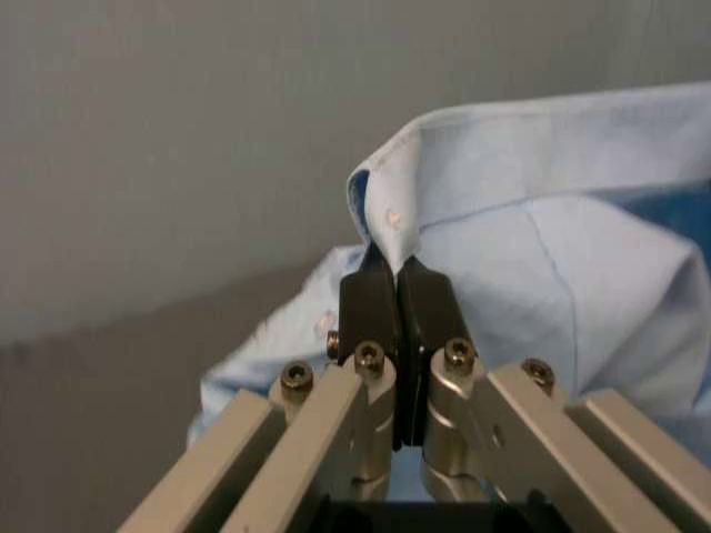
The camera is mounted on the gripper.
The spot at x=154, y=209 appears at a camera distance of 47.4 cm.
The z-distance from the camera to the spot at x=213, y=465 is 6.7 cm.
Comparing the spot at x=200, y=101 and the spot at x=126, y=422, the smaller distance from the camera belongs to the spot at x=126, y=422.
From where the picture was taken, the spot at x=373, y=112 is about 52.4 cm away.
The spot at x=461, y=337 is at a depth of 10.3 cm.
From where the picture was taken, the spot at x=102, y=179 is about 44.3 cm away.
